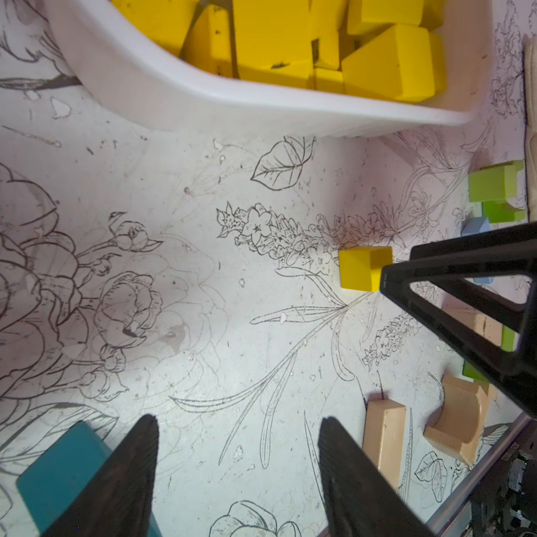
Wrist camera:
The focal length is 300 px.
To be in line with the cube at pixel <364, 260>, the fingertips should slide 7.9 cm to the right.
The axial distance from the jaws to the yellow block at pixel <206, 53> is 8.3 cm.
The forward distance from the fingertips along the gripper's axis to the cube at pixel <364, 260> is 11.1 cm.
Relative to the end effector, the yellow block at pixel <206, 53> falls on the left.
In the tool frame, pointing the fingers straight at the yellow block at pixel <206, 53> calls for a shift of 1.4 cm to the left and 10.4 cm up.
